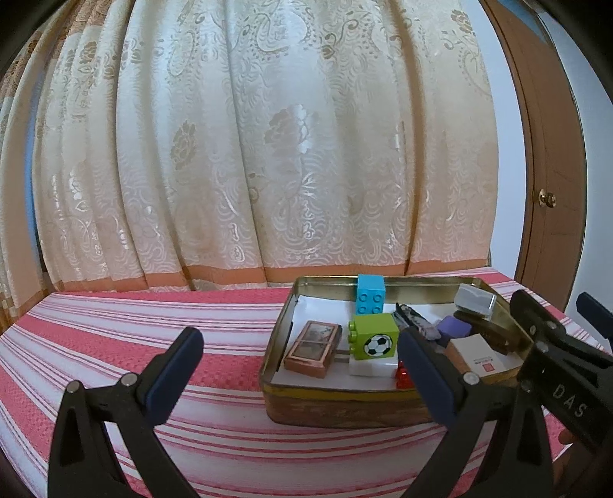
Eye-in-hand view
[request] What is the depth value of the spot at 324,248?
A: 160.8cm B: 63.3cm C: 39.7cm D: 100.9cm
[reply] C
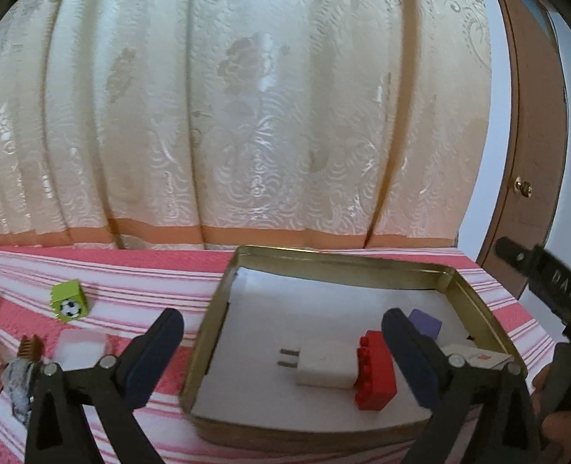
[request] What is the depth value of the spot at 214,199?
A: 19.8cm B: 52.0cm C: 32.1cm D: 12.2cm
[reply] C
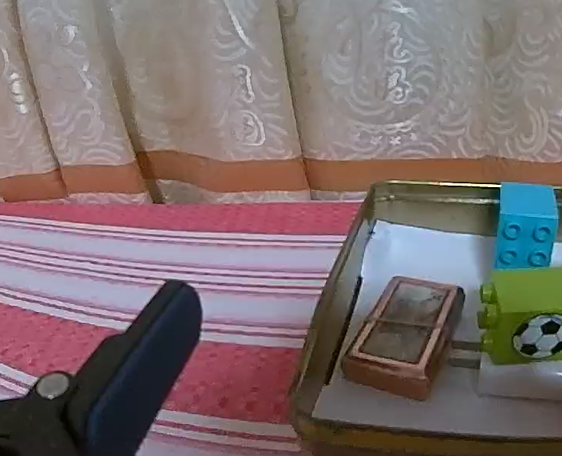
[request] What is the depth value of the spot at 365,334?
A: 44.1cm B: 22.1cm
[reply] B
